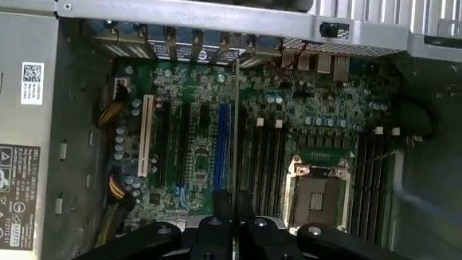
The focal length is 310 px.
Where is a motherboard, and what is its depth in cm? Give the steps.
Pixel: (303, 112)
Edge pixels: (114, 141), (357, 141)
Span in the image = 357 - 114 = 243 px
Actual span ≈ 27.4 cm
Depth = focal length * actual span / span in the image = 310 * 27.4 / 243 = 35.0 cm
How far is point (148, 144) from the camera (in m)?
0.328
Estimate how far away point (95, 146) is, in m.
0.300
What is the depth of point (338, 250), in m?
0.091
